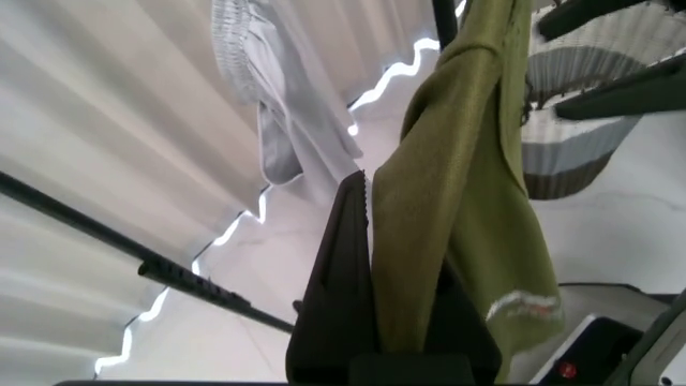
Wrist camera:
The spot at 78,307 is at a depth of 1.30 meters.
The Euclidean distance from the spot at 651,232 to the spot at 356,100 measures 1.20 meters.
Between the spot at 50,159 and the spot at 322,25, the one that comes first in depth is the spot at 50,159.
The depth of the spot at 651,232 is 0.95 meters.
